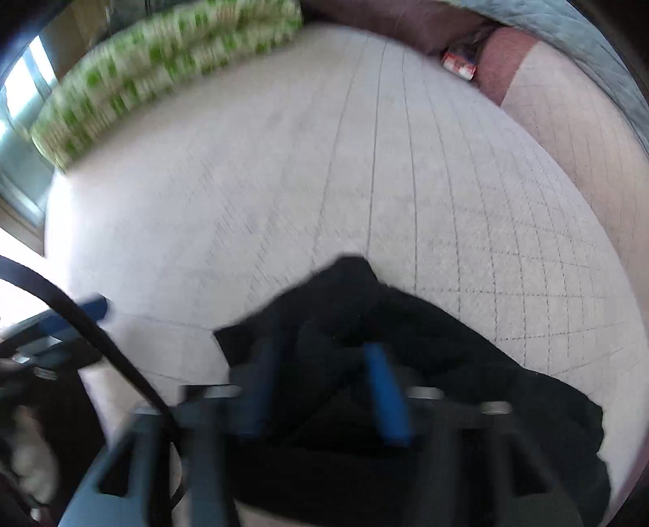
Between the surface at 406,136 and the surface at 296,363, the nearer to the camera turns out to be the surface at 296,363.
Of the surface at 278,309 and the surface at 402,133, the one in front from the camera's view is the surface at 278,309.
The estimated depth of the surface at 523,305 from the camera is 12.3 cm.
